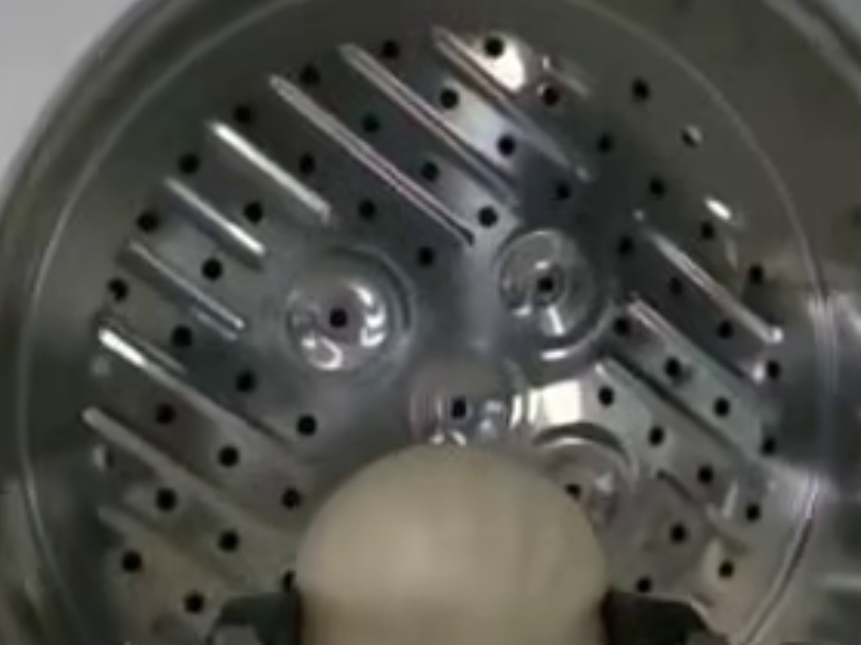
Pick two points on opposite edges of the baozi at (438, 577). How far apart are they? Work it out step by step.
Actual size ≈ 7.1 cm
Edge pixels: (294, 577), (606, 577)
Apparent size = 606 - 294 = 312 px
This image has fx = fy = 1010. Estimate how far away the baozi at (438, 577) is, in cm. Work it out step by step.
Depth = focal length * actual size / apparent size = 1010 * 7.1 / 312 = 23.0 cm
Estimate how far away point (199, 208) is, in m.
0.314
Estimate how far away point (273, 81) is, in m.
0.313
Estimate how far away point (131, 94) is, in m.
0.281
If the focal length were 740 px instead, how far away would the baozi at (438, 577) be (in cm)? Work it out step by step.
Depth = focal length * actual size / apparent size = 740 * 7.1 / 312 = 16.8 cm
